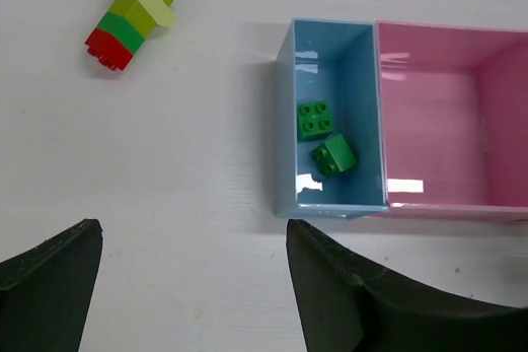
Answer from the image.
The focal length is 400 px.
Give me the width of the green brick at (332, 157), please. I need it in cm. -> about 3.3 cm
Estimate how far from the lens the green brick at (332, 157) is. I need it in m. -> about 0.359 m
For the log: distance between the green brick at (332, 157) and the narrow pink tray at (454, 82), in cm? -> about 17.7 cm
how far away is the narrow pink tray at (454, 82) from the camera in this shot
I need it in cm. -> about 41.4 cm
